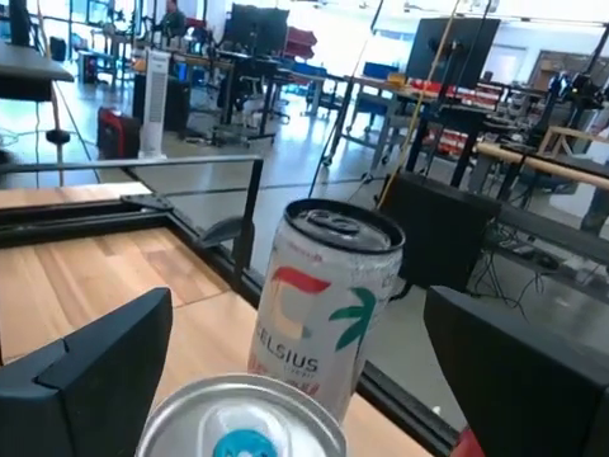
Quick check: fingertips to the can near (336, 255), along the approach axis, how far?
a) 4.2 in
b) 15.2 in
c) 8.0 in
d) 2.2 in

d)

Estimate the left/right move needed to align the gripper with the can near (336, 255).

right: 0.7 in

